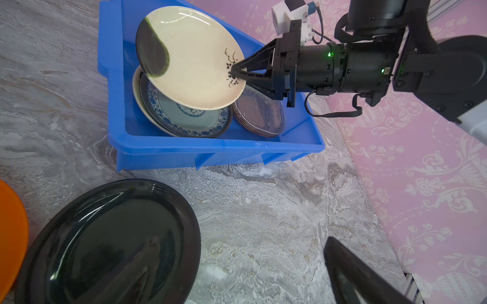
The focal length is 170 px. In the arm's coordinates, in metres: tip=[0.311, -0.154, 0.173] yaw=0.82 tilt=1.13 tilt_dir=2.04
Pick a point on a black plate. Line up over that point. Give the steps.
Black plate: at (105, 242)
Spot straight below the gripper: (166, 253)
Error right in the image: about -0.063 m
Error up in the image: about 0.009 m
Image right, in the arm's axes = (cos(yaw), sin(yaw)) = (cos(0.82), sin(0.82)) = (0.682, 0.731)
Image up, in the arm's axes = (-sin(yaw), cos(yaw)) = (-0.731, 0.682)
Move = error right * image right + error up * image up = -0.063 * (0.682, 0.731) + 0.009 * (-0.731, 0.682) = (-0.050, -0.040) m
Goal = tip + move = (0.311, -0.154) + (-0.050, -0.040) = (0.261, -0.194) m
Length of the move = sqrt((-0.050)^2 + (-0.040)^2) = 0.064 m
Already lined up (within 0.02 m)? 0.064 >= 0.02, so no
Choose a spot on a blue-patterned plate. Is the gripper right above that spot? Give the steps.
Blue-patterned plate: at (185, 118)
Spot straight below the gripper: (166, 253)
Error right in the image: about -0.013 m (measured in the arm's xy plane; from this camera angle, the point appears right of the landing spot)
Error up in the image: about 0.179 m
Image right, in the arm's axes = (cos(yaw), sin(yaw)) = (cos(0.82), sin(0.82)) = (0.682, 0.731)
Image up, in the arm's axes = (-sin(yaw), cos(yaw)) = (-0.731, 0.682)
Move = error right * image right + error up * image up = -0.013 * (0.682, 0.731) + 0.179 * (-0.731, 0.682) = (-0.140, 0.113) m
Goal = tip + move = (0.311, -0.154) + (-0.140, 0.113) = (0.171, -0.041) m
Length of the move = sqrt((-0.140)^2 + 0.113^2) = 0.180 m
Lined up (within 0.02 m)? 0.180 >= 0.02, so no
